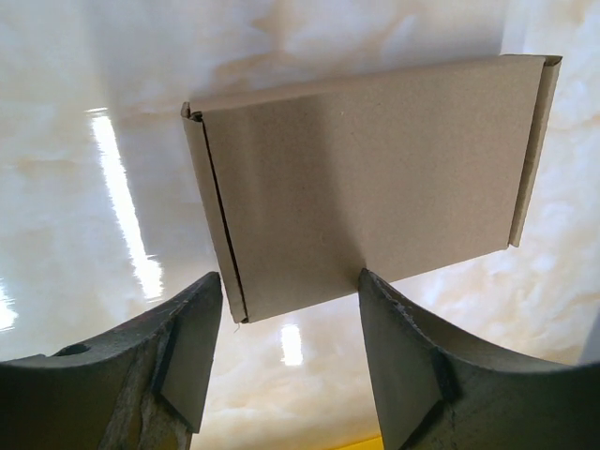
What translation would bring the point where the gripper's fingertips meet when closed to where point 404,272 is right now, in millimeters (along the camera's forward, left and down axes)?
(8, -48, -1)

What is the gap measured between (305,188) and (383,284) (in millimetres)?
42

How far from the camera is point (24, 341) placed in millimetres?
151

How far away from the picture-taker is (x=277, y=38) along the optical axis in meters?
0.13

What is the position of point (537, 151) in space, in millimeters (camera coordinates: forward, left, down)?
(149, -97, -31)

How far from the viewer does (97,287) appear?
0.490ft

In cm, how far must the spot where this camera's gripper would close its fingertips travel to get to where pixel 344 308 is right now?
5.6

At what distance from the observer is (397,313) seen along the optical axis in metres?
0.10

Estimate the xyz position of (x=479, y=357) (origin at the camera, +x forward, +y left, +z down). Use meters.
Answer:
(0.068, -0.034, 0.024)

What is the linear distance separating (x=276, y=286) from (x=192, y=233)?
4.1cm

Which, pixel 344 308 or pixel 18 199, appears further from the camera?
pixel 344 308

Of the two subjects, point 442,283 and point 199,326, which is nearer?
point 199,326

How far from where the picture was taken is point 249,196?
0.12 meters

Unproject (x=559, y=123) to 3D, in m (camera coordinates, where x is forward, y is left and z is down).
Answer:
(0.179, -0.128, -0.052)

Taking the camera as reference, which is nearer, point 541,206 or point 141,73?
point 141,73

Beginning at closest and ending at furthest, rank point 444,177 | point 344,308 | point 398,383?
point 398,383 < point 444,177 < point 344,308

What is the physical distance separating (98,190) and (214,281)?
5.4 centimetres

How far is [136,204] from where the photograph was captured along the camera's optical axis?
5.47 inches

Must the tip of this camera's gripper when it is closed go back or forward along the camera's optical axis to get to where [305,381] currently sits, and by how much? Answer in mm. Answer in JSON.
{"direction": "forward", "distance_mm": 60}

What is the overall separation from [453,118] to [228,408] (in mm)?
182

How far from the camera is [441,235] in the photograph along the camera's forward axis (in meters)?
0.15

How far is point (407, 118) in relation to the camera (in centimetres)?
12.7

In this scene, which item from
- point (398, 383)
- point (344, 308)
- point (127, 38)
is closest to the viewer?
point (398, 383)

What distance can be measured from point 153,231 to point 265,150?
0.200 feet

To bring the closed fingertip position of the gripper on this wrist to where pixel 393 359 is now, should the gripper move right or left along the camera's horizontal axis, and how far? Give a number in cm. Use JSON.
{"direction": "right", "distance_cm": 2.9}

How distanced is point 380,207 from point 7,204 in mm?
133

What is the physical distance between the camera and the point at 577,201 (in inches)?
8.13
